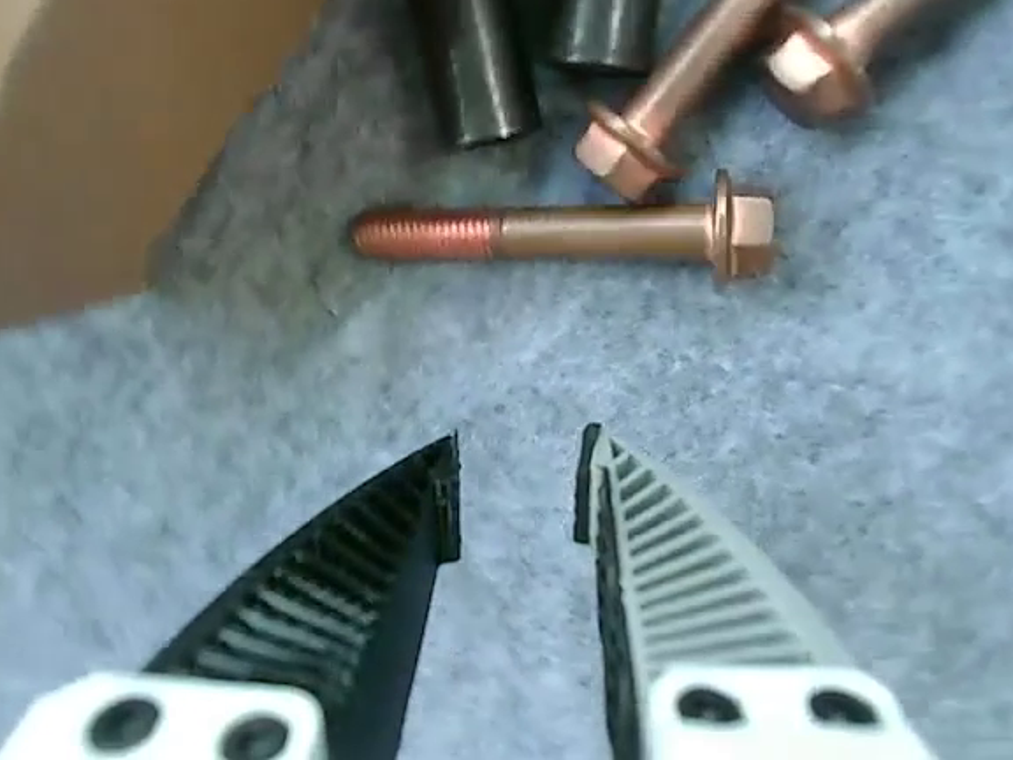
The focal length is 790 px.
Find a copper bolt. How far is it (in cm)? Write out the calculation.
Position in the image: (551, 231)
Edges: (352, 225), (772, 225)
Span in pixels = 772 - 352 = 420 px
Actual span ~ 8.1 cm
Distance = focal length * actual span / span in pixels = 790 * 8.1 / 420 = 15.2 cm
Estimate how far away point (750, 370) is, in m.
0.154
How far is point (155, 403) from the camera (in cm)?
19.1
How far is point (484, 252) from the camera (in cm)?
15.5
